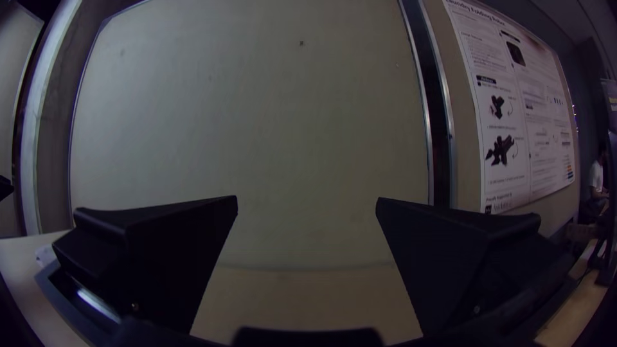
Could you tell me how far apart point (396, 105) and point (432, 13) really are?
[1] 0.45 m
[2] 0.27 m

[1]

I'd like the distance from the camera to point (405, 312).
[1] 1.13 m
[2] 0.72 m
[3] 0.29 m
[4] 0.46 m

[3]

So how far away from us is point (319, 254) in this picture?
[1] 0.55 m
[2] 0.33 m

[1]

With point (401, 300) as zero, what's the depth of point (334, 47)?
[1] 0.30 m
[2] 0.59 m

[1]

